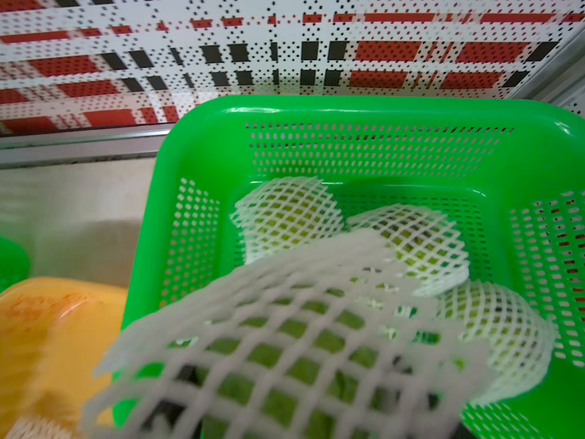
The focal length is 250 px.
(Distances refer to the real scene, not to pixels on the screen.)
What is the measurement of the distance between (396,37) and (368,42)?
0.096 feet

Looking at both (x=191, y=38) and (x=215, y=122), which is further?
(x=191, y=38)

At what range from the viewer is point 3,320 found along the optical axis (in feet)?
0.68

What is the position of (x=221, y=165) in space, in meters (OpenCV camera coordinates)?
(-0.074, -0.052, 0.252)

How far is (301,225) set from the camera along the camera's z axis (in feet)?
0.70

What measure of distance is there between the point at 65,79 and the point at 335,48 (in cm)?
32.2

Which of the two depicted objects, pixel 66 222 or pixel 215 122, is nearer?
pixel 215 122

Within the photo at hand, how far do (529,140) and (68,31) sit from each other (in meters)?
0.45

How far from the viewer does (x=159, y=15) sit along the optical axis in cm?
23.1

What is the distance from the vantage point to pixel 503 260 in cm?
26.6

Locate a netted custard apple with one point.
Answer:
[293, 342]

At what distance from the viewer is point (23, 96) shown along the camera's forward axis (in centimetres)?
29.8

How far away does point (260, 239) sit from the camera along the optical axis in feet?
0.68

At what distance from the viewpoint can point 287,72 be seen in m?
0.30

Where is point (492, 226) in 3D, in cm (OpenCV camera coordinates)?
(22.0, 0.7, 27.7)

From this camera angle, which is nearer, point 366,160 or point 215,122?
point 215,122

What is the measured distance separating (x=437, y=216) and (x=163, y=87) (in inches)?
13.54

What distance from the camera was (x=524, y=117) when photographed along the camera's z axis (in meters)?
0.22
